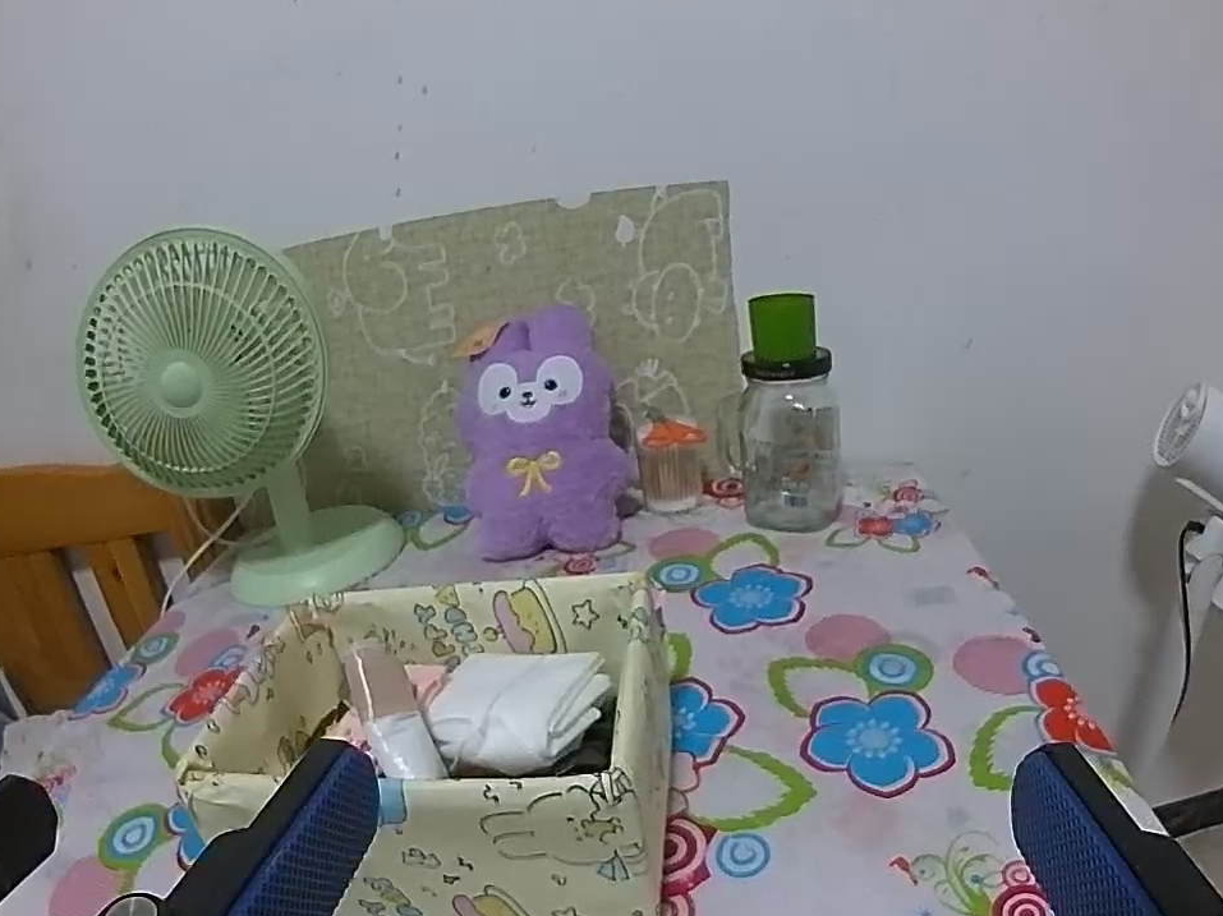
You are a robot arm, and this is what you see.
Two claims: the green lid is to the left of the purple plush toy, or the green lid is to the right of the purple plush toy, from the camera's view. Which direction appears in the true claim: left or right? right
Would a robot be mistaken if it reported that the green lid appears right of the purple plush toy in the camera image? no
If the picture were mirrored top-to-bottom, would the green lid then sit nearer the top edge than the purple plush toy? no
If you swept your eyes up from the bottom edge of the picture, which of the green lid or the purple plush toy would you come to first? the purple plush toy
